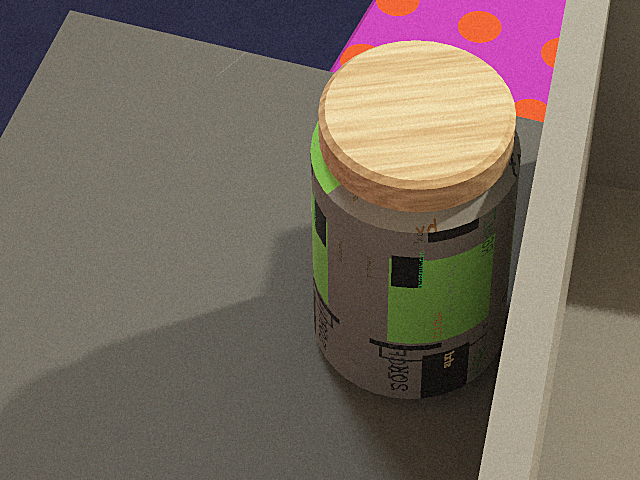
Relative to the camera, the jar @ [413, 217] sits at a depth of 67.8 centimetres.
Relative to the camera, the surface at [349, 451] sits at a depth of 74.6 centimetres.
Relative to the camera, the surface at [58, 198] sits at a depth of 81.5 centimetres.
